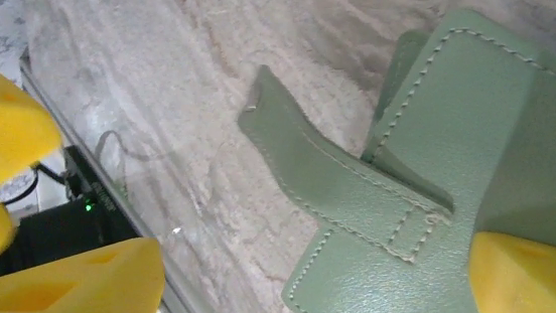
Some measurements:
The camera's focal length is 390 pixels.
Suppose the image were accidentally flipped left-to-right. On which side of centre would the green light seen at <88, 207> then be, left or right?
Right.

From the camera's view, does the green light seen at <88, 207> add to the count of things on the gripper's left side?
Yes.

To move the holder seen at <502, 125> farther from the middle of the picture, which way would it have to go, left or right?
Right.

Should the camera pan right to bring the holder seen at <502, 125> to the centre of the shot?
Yes.

